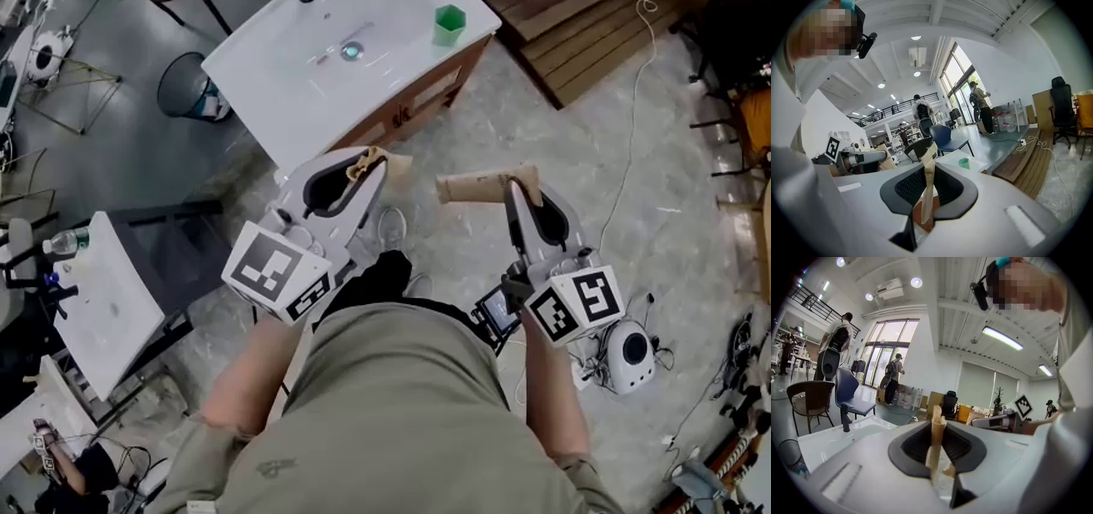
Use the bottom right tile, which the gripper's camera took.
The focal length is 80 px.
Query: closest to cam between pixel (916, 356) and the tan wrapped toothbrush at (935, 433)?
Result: the tan wrapped toothbrush at (935, 433)
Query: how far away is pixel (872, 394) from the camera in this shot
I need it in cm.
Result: ~254 cm
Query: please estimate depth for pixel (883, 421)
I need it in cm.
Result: ~53 cm
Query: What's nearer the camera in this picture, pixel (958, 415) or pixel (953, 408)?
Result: pixel (958, 415)
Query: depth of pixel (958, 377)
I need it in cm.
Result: ~287 cm
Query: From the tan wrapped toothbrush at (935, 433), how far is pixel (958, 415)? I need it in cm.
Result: ~230 cm
